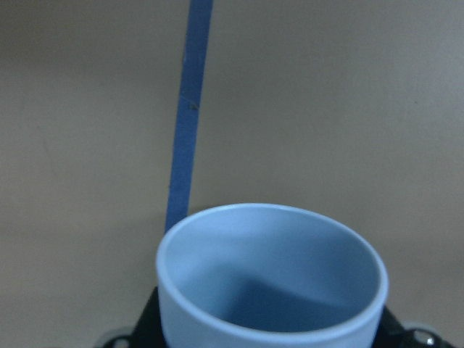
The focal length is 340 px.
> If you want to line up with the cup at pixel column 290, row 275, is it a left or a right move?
right
